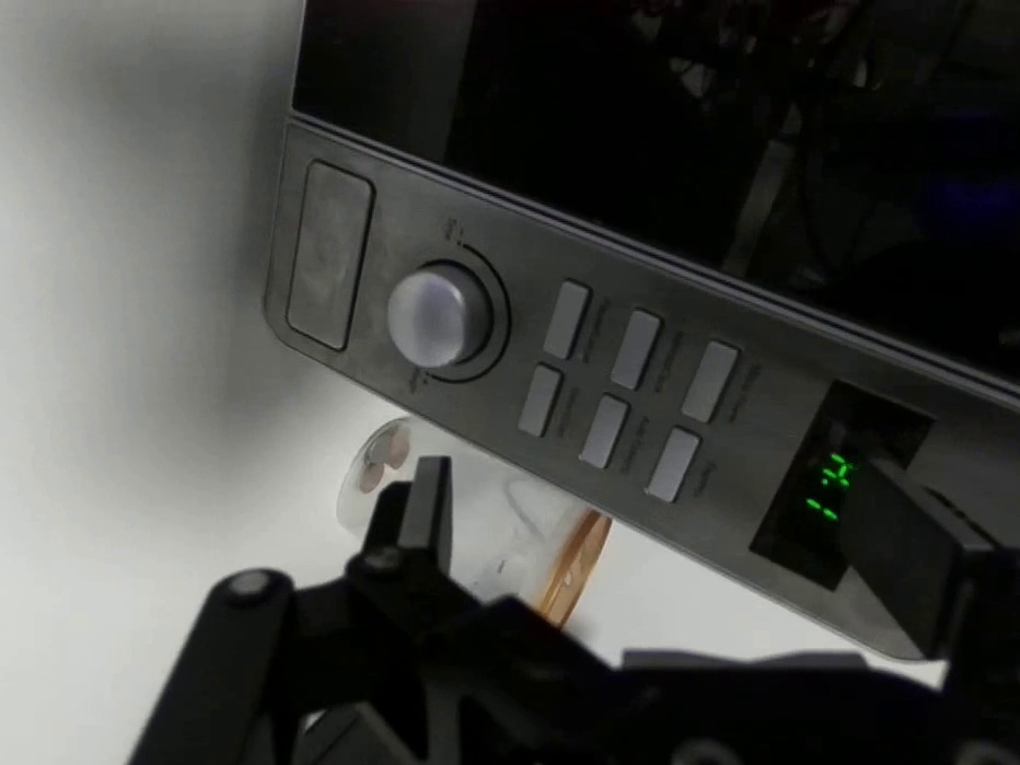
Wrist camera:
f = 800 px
In terms of width, is the round knob smaller than 0.52 inches?
Answer:
Nope
To place the display at the flat key, would a person move it down or up in the picture?
Answer:
Up
Look at the flat key: is the display to its left or its right in the photo?
Answer:
Right
If the display were picked up and set down at the round knob, which way would it have moved across the image: left or right?
Answer:
Left
In the frame, which way do you look from the display to find the round knob: down or up?
Answer:
Up
